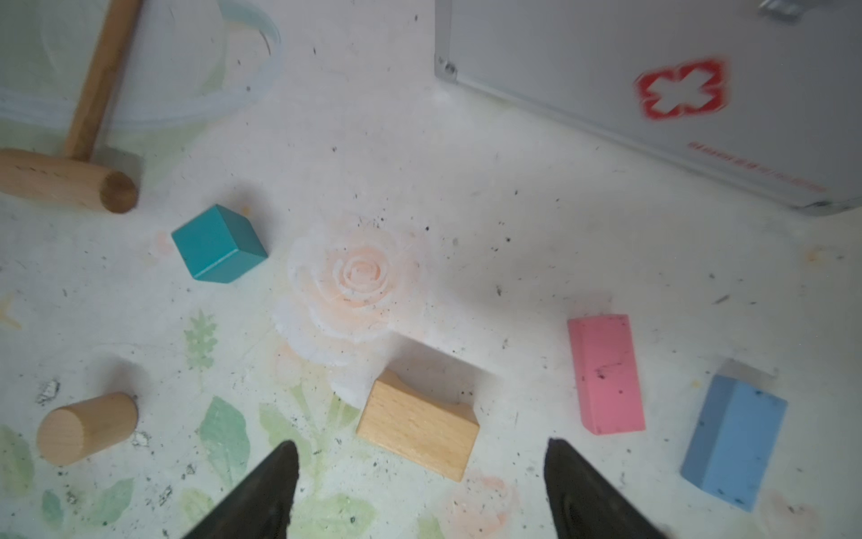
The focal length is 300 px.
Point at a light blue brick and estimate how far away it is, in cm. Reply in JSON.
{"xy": [737, 429], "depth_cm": 16.5}
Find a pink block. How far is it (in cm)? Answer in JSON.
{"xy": [603, 346], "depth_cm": 17.1}
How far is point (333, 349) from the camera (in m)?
0.191
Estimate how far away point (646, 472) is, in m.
0.180
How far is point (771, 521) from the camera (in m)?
0.175
